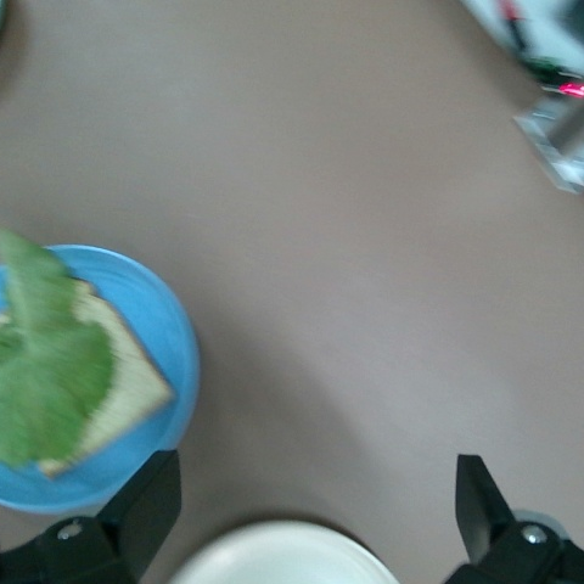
| the blue plate @ <151, 310> fingertip range | 26.5 cm |
| the green lettuce leaf @ <38, 370> horizontal side vs hand | left |
| gripper advance to level with the green lettuce leaf @ <38, 370> | 17.8 cm |
